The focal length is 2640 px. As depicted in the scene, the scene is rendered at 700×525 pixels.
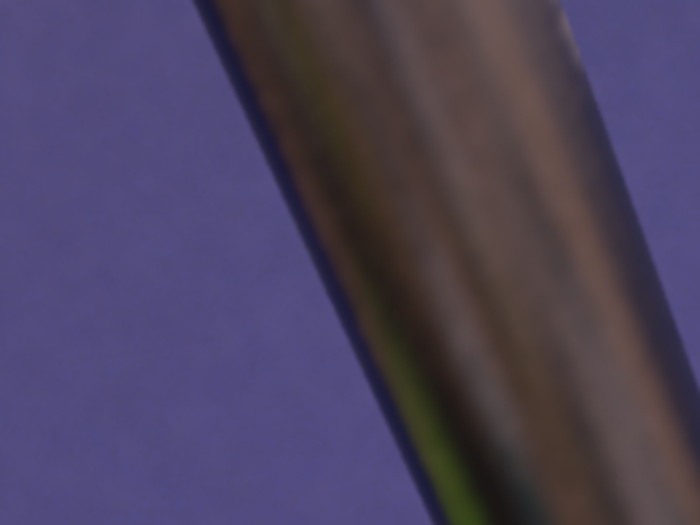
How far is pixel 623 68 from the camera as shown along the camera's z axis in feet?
9.598

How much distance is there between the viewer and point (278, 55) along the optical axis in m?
0.462

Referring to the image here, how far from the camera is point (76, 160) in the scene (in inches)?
116.82

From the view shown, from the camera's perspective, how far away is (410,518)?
2283 millimetres

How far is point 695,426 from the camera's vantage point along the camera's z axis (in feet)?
1.743
